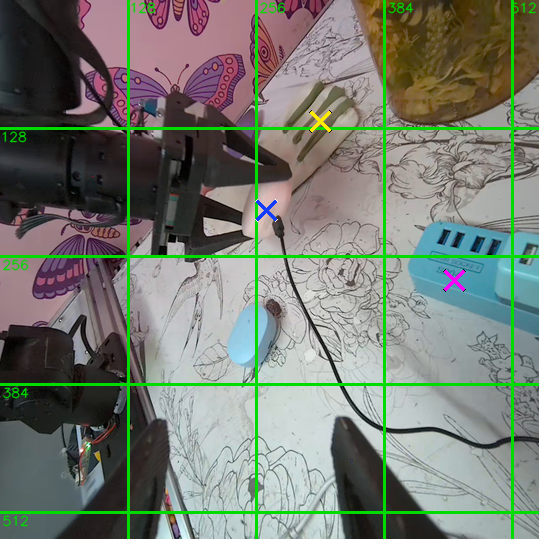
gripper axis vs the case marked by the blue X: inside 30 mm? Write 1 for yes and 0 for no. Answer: 1
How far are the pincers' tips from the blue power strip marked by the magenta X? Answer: About 191 mm.
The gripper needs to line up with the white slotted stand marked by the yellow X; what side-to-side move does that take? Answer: 90 mm right.
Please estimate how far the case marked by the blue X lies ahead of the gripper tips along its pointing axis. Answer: About 175 mm.
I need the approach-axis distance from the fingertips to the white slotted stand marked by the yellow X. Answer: About 374 mm.
